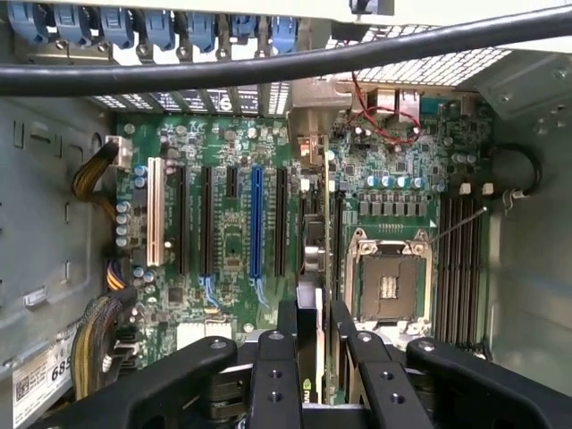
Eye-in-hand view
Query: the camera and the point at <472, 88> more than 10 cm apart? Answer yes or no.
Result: yes
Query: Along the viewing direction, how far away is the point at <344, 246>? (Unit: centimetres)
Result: ~30.2 cm
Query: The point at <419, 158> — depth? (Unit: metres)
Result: ~0.304 m
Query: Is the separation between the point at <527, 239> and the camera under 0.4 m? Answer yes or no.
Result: yes
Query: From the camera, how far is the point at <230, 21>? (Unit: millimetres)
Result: ~177 mm
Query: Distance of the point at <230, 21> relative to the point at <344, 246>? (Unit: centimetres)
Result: ~19.3 cm
